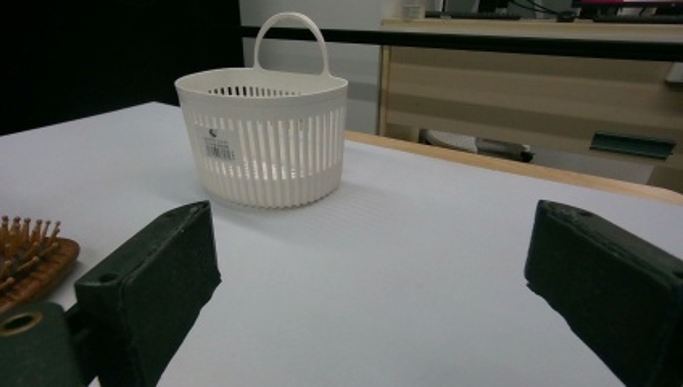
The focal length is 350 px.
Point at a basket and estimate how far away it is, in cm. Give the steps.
Pixel: (261, 141)
Endpoints: (189, 136), (346, 94)
Size in pixels = √((346 - 189)² + (136 - 94)²) = 163 px
Real size ≈ 14.1 cm
Distance = focal length · real size / size in pixels = 350 · 14.1 / 163 = 30.3 cm
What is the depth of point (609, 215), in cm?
30.3
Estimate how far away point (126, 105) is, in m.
1.42
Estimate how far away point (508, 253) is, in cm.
25.5
